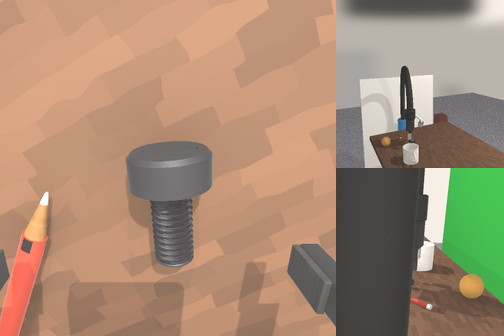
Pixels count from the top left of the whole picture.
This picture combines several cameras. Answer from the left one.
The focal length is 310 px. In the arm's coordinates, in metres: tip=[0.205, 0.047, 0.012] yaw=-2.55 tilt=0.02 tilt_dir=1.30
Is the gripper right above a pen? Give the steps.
Pen: at (22, 280)
Where the gripper would land: (148, 216)
Offset right in the image ≈ -0.056 m
Offset up in the image ≈ -0.025 m
Image right, in the arm's axes = (cos(yaw), sin(yaw)) = (cos(-2.55), sin(-2.55)) = (-0.830, -0.558)
Image up, in the arm's axes = (-sin(yaw), cos(yaw)) = (0.558, -0.830)
Move = offset right × image right + offset up × image up = -0.056 × (-0.830, -0.558) + (-0.025) × (0.558, -0.830) = (0.033, 0.052) m
New position = tip + move = (0.205, 0.047) + (0.033, 0.052) = (0.238, 0.099) m
Distance to move = √(0.033² + 0.052²) = 0.062 m
Lined up (within 0.02 m)? 0.062 ≥ 0.02, so no
